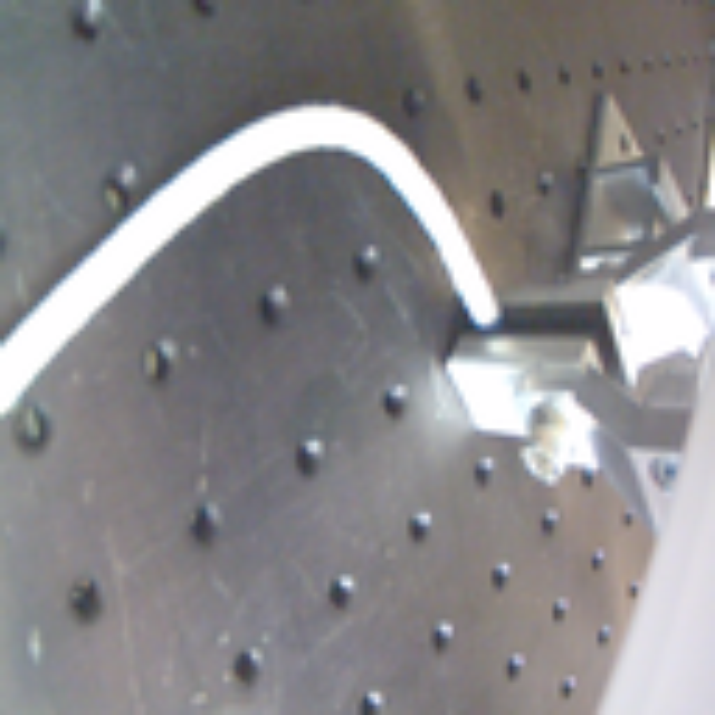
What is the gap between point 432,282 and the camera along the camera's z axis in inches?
5.61

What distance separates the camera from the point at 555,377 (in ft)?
0.386

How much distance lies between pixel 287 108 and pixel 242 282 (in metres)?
0.030

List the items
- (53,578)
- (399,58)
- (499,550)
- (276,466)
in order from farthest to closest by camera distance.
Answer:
(499,550) > (399,58) > (276,466) > (53,578)

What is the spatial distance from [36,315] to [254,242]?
0.144ft

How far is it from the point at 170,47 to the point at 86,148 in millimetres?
23

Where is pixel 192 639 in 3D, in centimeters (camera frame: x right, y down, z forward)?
(-3.0, 4.1, 10.4)

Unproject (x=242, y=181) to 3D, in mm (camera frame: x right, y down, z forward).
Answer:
(-21, -26, 112)

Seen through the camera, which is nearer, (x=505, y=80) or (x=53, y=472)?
(x=53, y=472)

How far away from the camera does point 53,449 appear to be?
9.0cm

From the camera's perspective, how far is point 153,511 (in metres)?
0.101

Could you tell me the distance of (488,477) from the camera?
0.155 meters

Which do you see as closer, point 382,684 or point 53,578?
point 53,578

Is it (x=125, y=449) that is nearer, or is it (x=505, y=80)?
(x=125, y=449)

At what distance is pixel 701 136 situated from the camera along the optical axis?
0.263m

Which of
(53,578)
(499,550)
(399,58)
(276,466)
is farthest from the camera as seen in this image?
(499,550)

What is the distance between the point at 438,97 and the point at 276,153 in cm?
5.3

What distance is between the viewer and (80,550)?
0.092m

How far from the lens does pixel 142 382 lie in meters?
0.100

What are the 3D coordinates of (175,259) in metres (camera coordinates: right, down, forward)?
(-0.032, -0.013, 0.104)

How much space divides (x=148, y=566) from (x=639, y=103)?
0.735ft

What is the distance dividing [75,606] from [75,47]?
74 millimetres

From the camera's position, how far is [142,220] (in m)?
0.096
